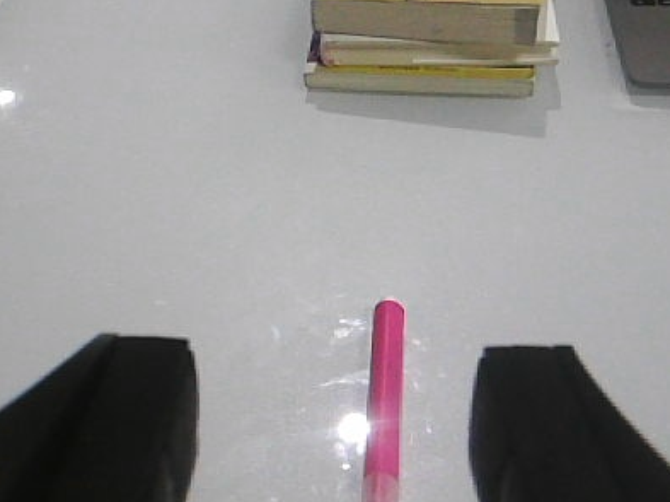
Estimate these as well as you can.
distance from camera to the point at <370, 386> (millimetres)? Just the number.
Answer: 401
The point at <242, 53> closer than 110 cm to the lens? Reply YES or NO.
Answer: YES
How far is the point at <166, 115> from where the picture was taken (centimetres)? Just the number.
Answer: 55.8
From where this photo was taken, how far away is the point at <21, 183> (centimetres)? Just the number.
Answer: 51.8
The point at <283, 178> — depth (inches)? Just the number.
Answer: 20.1
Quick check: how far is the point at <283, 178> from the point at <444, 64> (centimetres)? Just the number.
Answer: 13.5
